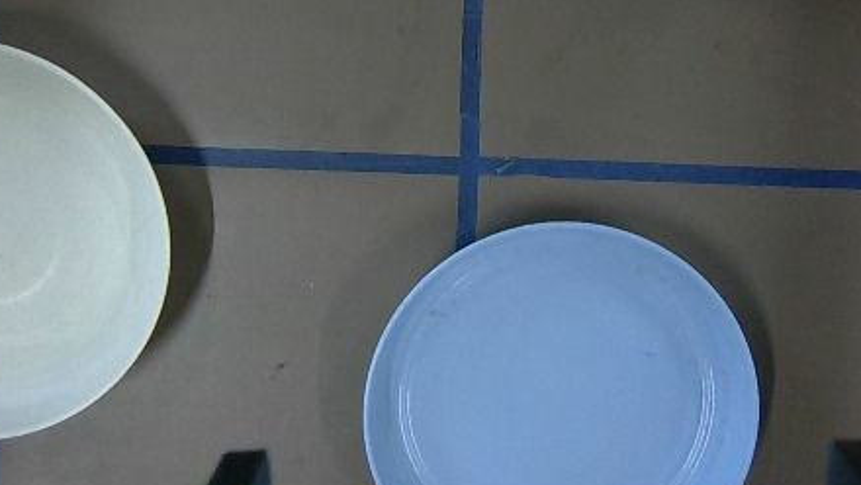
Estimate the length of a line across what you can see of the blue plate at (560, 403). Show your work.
Physical size ≈ 20.2 cm
Opposite edges: (364, 412), (758, 412)
Size in pixels = 758 - 364 = 394 px
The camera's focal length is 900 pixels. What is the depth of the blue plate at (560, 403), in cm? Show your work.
Distance from the camera = focal length × physical size / size in pixels = 900 × 20.2 / 394 = 46.1 cm
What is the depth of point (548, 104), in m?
0.47
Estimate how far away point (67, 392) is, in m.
0.46
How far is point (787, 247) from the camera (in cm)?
47.6
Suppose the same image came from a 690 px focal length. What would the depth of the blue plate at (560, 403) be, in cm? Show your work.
Distance from the camera = focal length × physical size / size in pixels = 690 × 20.2 / 394 = 35.4 cm
